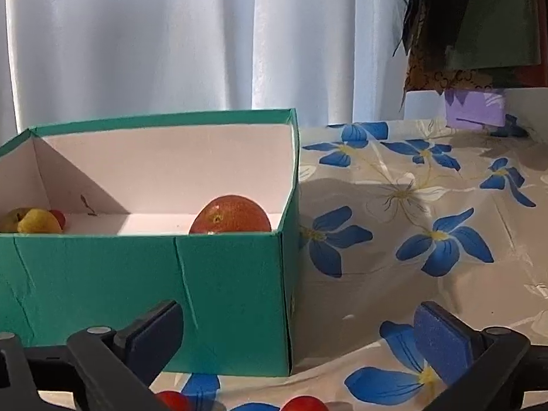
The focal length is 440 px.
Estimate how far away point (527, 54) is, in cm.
33.4
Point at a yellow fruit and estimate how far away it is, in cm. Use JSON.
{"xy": [39, 221], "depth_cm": 32.7}
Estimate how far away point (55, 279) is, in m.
0.224
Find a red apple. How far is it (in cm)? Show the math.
Location: (231, 211)
Endpoints: (198, 214), (265, 213)
Span in the image = sqrt((265 - 198)^2 + (214 - 213)^2) = 67 px
True span: about 5.4 cm
Distance = focal length * true span / span in the image = 440 * 5.4 / 67 = 35.5 cm
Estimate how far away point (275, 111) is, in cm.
38.1
